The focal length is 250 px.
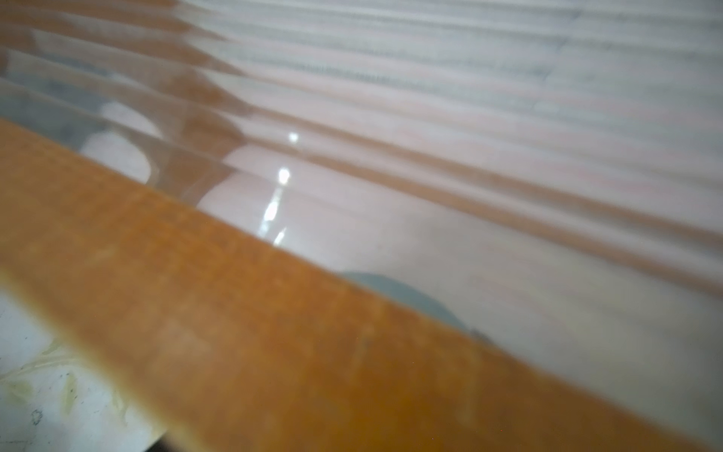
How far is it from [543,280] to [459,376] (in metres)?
0.132

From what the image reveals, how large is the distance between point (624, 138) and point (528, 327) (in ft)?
0.585

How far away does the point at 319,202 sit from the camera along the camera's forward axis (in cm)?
21.8

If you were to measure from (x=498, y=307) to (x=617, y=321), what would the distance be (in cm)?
6.7

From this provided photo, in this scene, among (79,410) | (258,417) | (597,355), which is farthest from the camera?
(79,410)

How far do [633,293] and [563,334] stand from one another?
53 millimetres

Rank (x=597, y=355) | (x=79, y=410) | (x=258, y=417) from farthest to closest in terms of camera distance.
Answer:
(x=79, y=410) > (x=597, y=355) > (x=258, y=417)

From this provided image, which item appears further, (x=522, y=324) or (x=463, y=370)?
(x=522, y=324)

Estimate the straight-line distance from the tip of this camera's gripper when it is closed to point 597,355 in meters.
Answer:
0.151

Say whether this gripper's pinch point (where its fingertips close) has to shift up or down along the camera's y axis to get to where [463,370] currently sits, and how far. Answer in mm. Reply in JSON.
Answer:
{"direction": "up", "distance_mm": 17}

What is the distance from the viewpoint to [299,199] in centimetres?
22.1

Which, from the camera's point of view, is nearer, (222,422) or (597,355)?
(222,422)

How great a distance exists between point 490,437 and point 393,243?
0.136 m

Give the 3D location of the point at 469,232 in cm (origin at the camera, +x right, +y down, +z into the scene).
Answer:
(8.3, 0.8, 18.9)

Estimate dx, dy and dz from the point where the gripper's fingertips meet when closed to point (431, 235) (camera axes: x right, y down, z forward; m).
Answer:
(0.055, -0.040, 0.097)

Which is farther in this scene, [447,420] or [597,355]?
[597,355]

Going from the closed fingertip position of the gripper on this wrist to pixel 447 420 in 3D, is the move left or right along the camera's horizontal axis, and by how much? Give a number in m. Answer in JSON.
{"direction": "right", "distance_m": 0.019}

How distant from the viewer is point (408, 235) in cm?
19.5

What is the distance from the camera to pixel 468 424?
70 mm

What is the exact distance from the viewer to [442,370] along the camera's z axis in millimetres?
63

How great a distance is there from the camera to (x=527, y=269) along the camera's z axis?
174mm

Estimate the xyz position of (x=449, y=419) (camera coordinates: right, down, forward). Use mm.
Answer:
(21, 41, 57)

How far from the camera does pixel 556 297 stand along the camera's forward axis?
0.537 ft

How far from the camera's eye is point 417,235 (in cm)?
19.4

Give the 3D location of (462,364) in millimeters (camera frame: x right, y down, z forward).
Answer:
(26, 33, 62)

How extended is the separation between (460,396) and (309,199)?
0.580 ft

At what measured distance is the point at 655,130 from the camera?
0.687 ft
